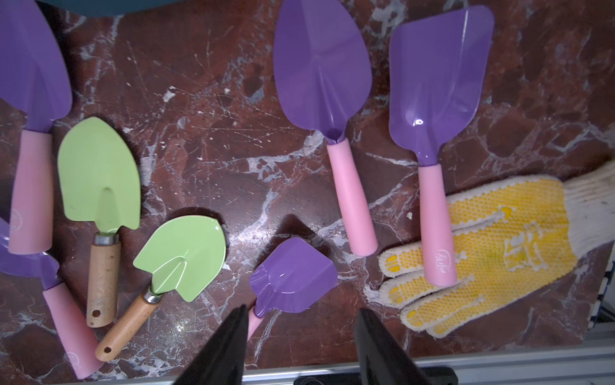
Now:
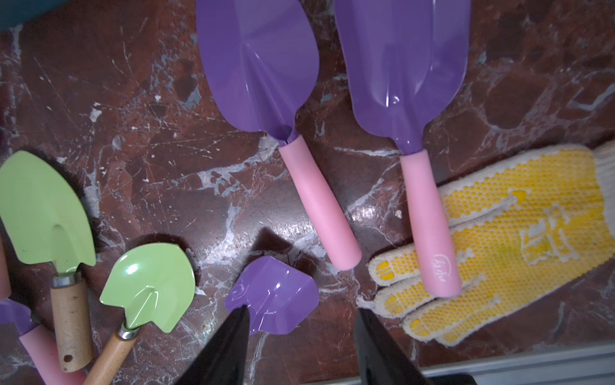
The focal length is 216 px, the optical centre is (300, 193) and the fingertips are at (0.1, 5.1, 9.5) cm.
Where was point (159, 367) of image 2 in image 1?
[170, 337]
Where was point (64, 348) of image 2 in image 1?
[94, 303]
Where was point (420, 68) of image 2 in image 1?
[444, 100]
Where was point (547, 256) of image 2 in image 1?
[524, 265]
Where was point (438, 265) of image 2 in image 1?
[440, 258]
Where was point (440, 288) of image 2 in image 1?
[440, 279]
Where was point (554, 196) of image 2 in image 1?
[533, 215]
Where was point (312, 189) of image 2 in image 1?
[348, 184]
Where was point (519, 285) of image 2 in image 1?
[499, 288]
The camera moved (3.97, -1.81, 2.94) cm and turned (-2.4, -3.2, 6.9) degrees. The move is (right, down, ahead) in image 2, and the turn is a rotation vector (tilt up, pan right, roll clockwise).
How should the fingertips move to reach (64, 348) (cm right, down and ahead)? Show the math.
Same point in image 1: (94, 303)
Lens distortion: small
With the camera's turn undone = (94, 303) rotated by (2.4, 3.2, -6.9) degrees = (133, 308)
Parallax in x = 133 - 64 = 69 px
Pixels from centre = 133 - 300 = -167 px
Depth = (focal length × move right - pixels from centre × move ahead) / parallax = (216 × 3.97 - (-167) × 2.94) / 69 = (857.52 - (-490.98)) / 69 = 1348.5 / 69 = 19.5 cm
Right of the camera ≈ -21.4 cm
Down from the camera ≈ 13.0 cm
From the fingertips = (right, down, depth) - fingertips = (-21.4, 13.0, 19.5) - (0.1, 5.1, 9.5) = (-21.5, 7.9, 10.0) cm
Between the fingers? no
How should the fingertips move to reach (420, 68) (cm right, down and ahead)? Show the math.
Same point in image 1: (444, 100)
Lens distortion: small
With the camera's turn undone = (444, 100) rotated by (2.4, 3.2, -6.9) degrees = (452, 67)
Parallax in x = 452 - 420 = 32 px
Pixels from centre = 452 - 300 = 152 px
Depth = (focal length × move right - pixels from centre × move ahead) / parallax = (216 × 3.97 - 152 × 2.94) / 32 = (857.52 - 446.88) / 32 = 410.64 / 32 = 12.8 cm
Right of the camera ≈ 7.1 cm
Down from the camera ≈ -6.9 cm
From the fingertips = (right, down, depth) - fingertips = (7.1, -6.9, 12.8) - (0.1, 5.1, 9.5) = (7.0, -12.0, 3.3) cm
Between the fingers? no
